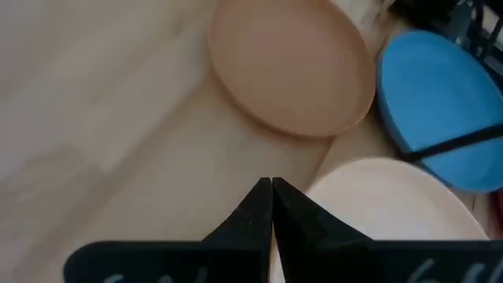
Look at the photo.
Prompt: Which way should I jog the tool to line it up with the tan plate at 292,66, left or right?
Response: right

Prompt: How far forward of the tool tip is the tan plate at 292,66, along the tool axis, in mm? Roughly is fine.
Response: 173

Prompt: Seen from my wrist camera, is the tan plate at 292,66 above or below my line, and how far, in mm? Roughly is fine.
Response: up by 38

